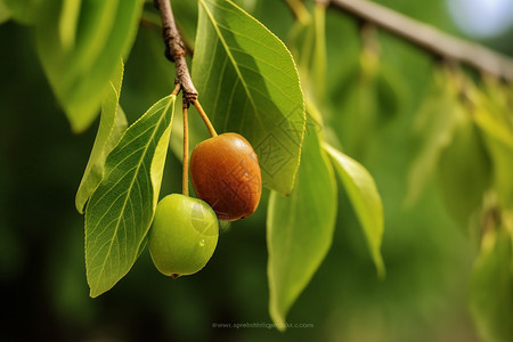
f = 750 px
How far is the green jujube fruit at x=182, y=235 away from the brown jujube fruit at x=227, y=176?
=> About 0.8 in.
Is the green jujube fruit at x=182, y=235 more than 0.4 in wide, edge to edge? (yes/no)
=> Yes.
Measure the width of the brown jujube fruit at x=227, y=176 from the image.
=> About 0.7 in.
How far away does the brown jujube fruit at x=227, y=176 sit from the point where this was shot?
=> About 7.8 in.
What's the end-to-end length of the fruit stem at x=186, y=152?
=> About 1.0 in.
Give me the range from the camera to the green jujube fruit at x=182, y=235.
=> About 7.5 in.
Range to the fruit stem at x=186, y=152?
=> About 7.9 in.
